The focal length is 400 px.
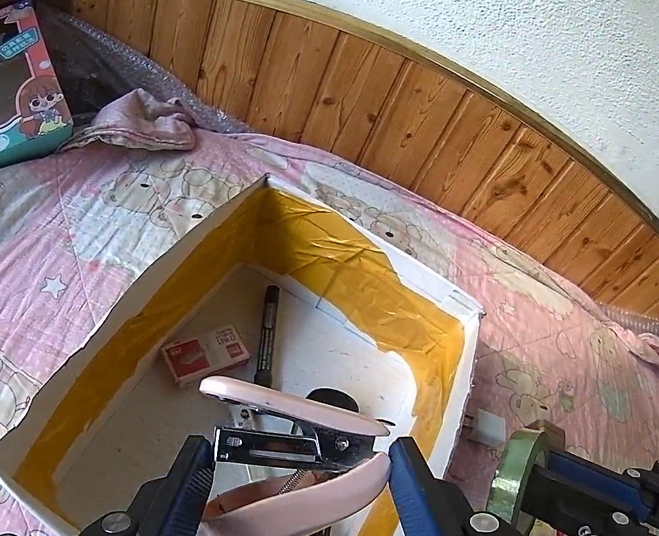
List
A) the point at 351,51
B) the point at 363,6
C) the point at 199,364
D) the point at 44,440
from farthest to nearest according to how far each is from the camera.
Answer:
1. the point at 351,51
2. the point at 363,6
3. the point at 199,364
4. the point at 44,440

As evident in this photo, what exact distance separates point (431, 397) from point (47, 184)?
1.578 feet

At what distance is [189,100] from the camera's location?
0.550 metres

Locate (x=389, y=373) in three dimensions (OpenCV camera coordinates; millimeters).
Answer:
(62, 105, 396)

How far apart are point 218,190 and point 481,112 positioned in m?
0.371

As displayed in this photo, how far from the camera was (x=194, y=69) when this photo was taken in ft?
1.766

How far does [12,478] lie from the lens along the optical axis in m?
0.149

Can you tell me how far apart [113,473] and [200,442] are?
21.4 centimetres

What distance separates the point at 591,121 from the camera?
0.466 m

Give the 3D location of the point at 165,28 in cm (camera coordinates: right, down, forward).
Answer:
(-23.2, -37.5, 49.4)

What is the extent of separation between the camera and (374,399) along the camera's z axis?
369mm

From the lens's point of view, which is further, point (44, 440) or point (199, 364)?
point (199, 364)

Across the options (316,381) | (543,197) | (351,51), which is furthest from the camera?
(543,197)

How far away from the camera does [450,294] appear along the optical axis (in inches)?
13.17

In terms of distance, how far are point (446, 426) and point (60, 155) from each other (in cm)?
51.1

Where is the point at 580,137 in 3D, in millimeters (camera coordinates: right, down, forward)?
(366, -208, 487)

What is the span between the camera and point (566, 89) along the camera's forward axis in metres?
0.450

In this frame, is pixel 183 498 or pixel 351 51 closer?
pixel 183 498

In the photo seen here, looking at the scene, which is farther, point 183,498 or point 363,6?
point 363,6

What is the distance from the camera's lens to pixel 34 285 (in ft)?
1.046

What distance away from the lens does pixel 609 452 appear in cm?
44.4

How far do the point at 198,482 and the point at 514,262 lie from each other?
0.639 meters

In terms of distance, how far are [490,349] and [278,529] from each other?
0.445 m
